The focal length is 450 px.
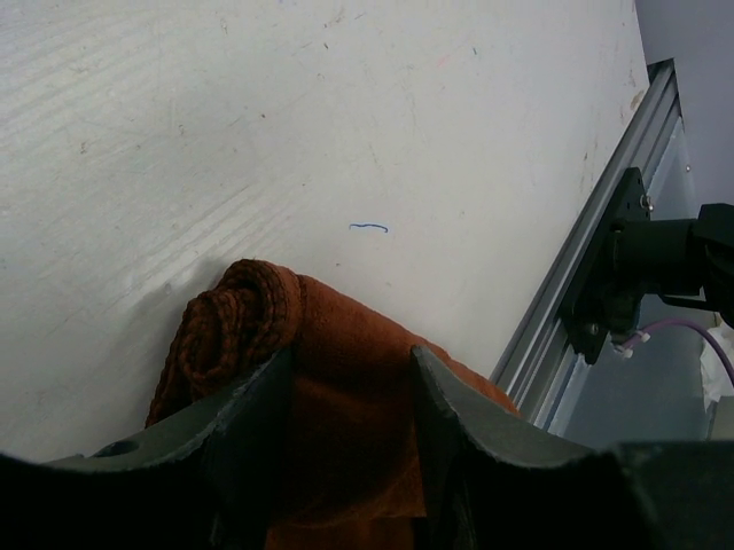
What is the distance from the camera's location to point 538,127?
0.315m

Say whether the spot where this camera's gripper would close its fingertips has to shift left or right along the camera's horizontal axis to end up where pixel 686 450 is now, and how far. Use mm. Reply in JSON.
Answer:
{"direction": "right", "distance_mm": 32}

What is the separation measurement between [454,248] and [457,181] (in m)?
0.037

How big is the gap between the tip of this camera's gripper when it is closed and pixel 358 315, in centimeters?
1.3

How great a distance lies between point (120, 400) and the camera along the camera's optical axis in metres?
0.136

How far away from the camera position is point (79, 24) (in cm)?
12.6

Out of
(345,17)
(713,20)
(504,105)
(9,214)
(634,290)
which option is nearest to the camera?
(9,214)

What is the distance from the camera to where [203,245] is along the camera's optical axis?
153 mm

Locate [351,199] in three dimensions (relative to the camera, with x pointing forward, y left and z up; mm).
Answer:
(198, 10, 35)

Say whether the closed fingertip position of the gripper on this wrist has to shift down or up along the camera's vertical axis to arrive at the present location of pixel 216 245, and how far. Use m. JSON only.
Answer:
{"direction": "up", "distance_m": 0.036}

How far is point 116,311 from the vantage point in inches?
5.30

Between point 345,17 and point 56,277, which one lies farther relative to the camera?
point 345,17

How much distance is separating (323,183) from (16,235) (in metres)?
0.105

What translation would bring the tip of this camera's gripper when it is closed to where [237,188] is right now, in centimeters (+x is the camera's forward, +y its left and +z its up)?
(1.2, 4.1, 5.7)

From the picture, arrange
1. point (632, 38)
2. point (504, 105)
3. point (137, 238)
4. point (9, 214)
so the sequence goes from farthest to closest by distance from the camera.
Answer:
point (632, 38)
point (504, 105)
point (137, 238)
point (9, 214)

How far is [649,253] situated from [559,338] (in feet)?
0.344

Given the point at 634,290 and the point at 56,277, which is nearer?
the point at 56,277

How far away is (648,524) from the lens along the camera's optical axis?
0.104 feet

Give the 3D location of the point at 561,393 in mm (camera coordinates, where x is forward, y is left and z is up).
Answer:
(344, -144, -89)

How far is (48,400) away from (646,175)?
532mm

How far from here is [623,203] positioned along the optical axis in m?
0.401

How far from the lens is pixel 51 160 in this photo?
0.122 metres

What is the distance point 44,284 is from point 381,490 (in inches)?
4.62

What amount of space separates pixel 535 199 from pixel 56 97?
0.278 meters

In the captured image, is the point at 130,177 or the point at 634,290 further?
the point at 634,290

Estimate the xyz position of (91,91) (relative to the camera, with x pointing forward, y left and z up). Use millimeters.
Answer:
(128, 82, 54)

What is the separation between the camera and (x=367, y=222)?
205 millimetres
